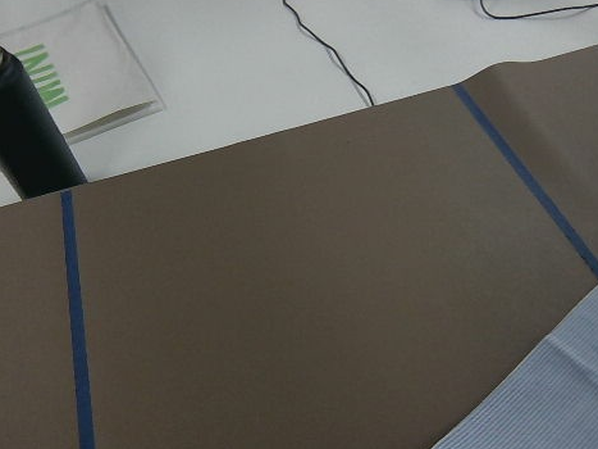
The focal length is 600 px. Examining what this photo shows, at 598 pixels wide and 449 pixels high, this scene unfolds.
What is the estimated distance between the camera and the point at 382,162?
556 millimetres

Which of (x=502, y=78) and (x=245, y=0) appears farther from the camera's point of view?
(x=245, y=0)

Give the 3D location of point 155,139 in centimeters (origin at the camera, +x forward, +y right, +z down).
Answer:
(75.2, -17.8, -10.6)

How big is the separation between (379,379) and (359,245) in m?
0.119

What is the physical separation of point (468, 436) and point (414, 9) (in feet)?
2.223

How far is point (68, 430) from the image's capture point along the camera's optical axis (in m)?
0.424

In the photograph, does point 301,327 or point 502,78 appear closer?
point 301,327

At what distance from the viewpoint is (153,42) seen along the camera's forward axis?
87.6 cm

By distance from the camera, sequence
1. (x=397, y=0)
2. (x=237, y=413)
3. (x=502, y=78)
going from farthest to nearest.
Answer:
(x=397, y=0)
(x=502, y=78)
(x=237, y=413)

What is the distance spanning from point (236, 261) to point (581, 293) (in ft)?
0.909

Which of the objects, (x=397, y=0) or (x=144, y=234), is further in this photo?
(x=397, y=0)

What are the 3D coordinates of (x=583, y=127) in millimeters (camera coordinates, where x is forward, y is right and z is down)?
(562, 273, -93)

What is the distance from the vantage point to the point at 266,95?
0.787 m

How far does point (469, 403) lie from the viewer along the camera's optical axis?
408 millimetres

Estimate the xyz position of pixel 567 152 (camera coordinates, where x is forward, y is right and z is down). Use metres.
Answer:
(0.543, 0.250, -0.067)

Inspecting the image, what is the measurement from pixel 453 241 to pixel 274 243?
0.495ft

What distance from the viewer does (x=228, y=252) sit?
0.507 metres

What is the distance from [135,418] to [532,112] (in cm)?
45.2

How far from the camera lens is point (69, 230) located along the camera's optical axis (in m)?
0.536

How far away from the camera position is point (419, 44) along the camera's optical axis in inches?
32.72

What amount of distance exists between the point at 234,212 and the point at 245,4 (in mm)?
508

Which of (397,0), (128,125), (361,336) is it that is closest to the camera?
(361,336)

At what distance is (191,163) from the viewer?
0.574m
